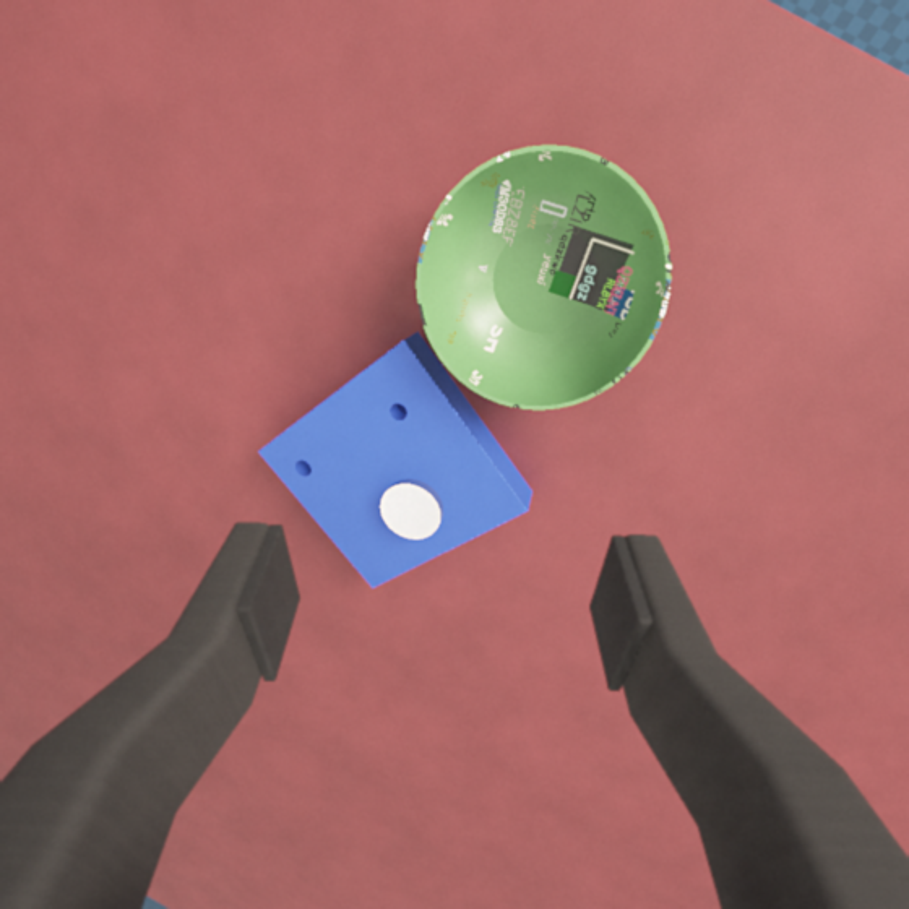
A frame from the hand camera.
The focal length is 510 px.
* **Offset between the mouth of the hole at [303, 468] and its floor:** 0.5 inches
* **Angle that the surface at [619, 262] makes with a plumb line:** 54°
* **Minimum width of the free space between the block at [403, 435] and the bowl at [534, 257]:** 0.8 inches
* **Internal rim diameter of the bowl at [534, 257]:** 4.0 inches
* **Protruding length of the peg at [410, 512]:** 0.3 inches
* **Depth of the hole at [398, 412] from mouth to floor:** 0.5 inches
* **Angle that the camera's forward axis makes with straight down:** 28°
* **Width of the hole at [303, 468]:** 0.4 inches
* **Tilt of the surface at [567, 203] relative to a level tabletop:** 35°
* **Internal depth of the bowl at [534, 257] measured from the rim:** 1.5 inches
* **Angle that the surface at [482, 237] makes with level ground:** 36°
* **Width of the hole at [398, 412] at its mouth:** 0.4 inches
